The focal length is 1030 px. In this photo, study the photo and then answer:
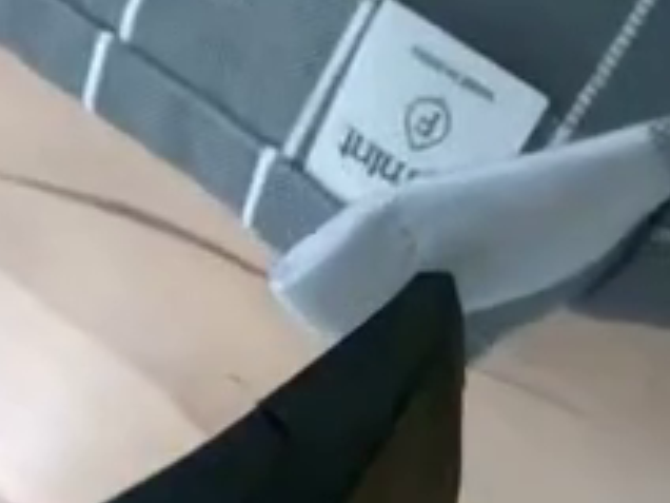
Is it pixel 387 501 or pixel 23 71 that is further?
pixel 23 71

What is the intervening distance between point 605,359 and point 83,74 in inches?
3.67

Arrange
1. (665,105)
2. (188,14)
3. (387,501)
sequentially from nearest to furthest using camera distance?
1. (387,501)
2. (665,105)
3. (188,14)

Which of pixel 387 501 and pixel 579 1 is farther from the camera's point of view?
pixel 579 1

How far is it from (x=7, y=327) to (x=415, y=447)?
0.14m

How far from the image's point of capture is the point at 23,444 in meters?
0.21

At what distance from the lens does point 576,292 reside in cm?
12.5

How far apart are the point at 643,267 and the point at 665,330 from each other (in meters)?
0.01

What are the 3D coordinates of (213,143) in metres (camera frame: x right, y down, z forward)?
(-0.017, -0.016, 0.160)

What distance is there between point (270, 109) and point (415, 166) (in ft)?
0.08

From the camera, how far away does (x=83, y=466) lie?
203mm

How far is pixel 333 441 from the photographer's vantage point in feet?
0.23

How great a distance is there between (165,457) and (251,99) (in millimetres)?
70

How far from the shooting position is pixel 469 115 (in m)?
0.14

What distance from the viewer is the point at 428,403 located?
82mm

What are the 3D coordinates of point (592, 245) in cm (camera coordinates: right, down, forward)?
(3.1, -0.1, 11.9)

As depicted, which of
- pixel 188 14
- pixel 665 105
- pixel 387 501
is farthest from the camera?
pixel 188 14

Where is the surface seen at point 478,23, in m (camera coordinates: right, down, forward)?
(0.019, -0.030, 0.132)

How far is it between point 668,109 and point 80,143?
3.98 inches

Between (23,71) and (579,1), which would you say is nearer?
(579,1)

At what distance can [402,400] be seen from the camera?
7.5cm

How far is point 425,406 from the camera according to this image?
3.16 inches

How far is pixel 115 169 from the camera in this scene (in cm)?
17.7
